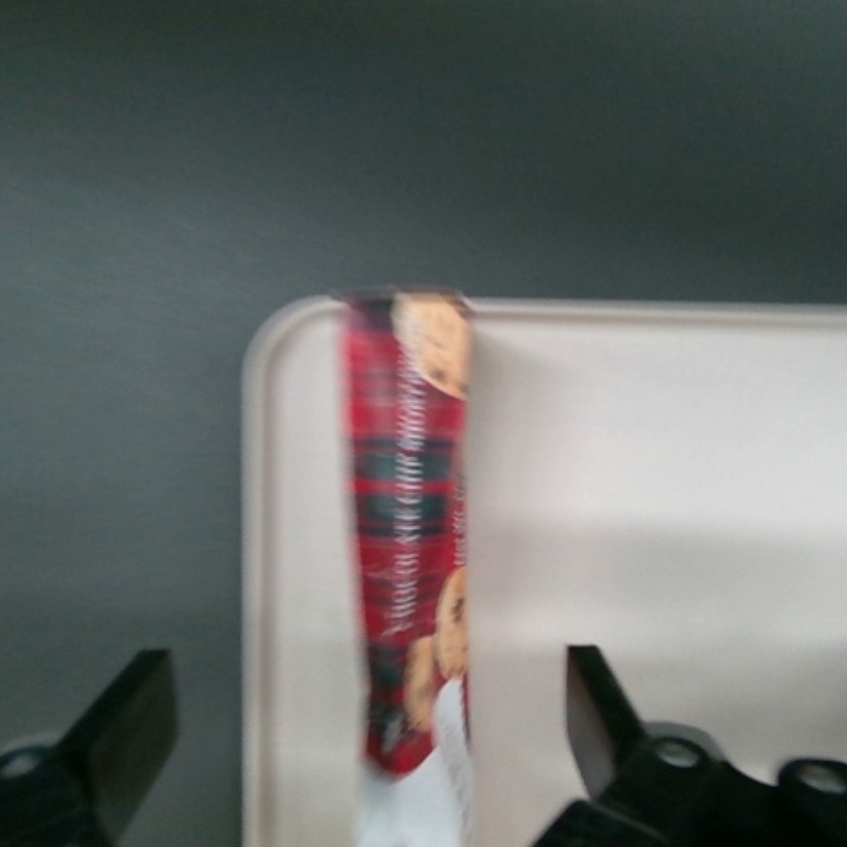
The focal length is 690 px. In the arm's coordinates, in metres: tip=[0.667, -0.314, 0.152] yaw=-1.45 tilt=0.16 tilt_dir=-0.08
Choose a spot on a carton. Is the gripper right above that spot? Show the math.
Carton: at (406, 528)
Going straight down, the gripper lands at: (370, 603)
Gap right in the image ≈ 0.011 m
Gap up in the image ≈ 0.023 m
Image right, in the arm's axes = (cos(yaw), sin(yaw)) = (cos(-1.45), sin(-1.45)) = (0.121, -0.993)
Image up, in the arm's axes = (-sin(yaw), cos(yaw)) = (0.993, 0.121)
Move = gap right × image right + gap up × image up = 0.011 × (0.121, -0.993) + 0.023 × (0.993, 0.121) = (0.024, -0.008) m
Goal = tip + move = (0.667, -0.314) + (0.024, -0.008) = (0.691, -0.322) m
Distance to move = √(0.024² + (-0.008)²) = 0.025 m
Lined up (within 0.02 m)? 0.025 ≥ 0.02, so no
